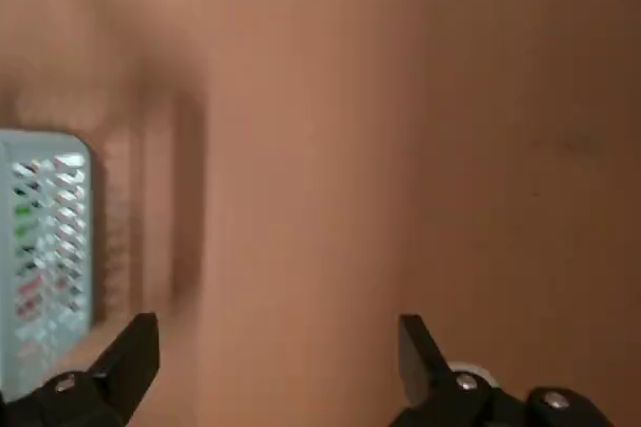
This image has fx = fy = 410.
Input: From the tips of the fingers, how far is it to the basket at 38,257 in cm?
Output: 29.7
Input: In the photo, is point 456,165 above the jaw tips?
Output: yes
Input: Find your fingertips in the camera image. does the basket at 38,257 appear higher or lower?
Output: higher
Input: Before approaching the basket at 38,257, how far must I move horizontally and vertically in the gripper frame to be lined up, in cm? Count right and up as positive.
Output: [-22.3, -4.0]
